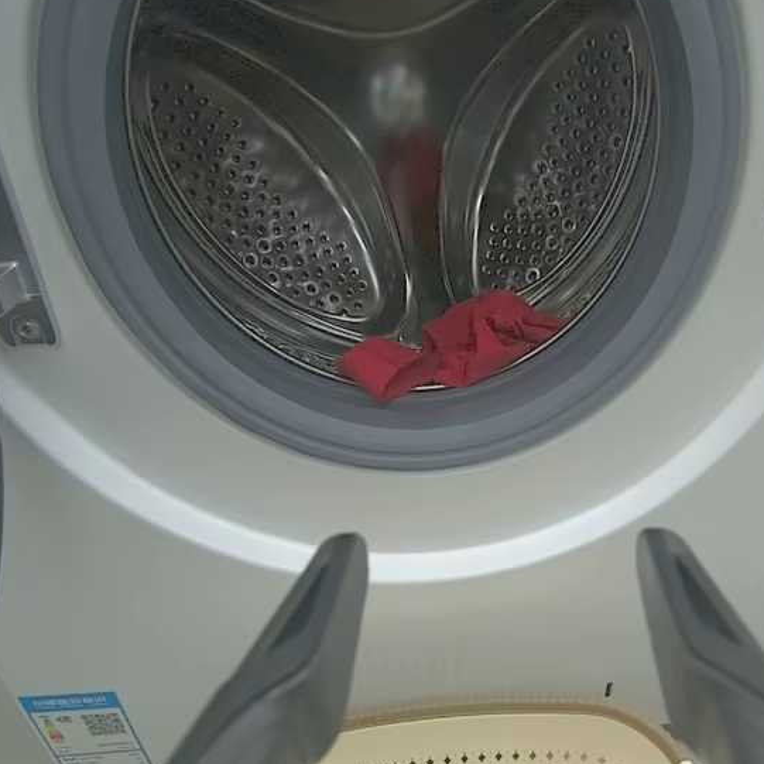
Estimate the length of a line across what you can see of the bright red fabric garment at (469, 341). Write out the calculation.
Real size ≈ 12.4 cm
Edges: (362, 385), (541, 312)
Apparent size = sqrt((541 - 362)^2 + (385 - 312)^2) = 193 px
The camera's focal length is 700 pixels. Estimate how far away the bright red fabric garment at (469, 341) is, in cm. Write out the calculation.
Depth = focal length * real size / apparent size = 700 * 12.4 / 193 = 45.0 cm
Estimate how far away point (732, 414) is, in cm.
40.0
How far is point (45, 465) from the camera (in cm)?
35.4
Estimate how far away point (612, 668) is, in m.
0.499
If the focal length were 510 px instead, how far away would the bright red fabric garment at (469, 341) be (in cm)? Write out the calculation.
Depth = focal length * real size / apparent size = 510 * 12.4 / 193 = 32.8 cm
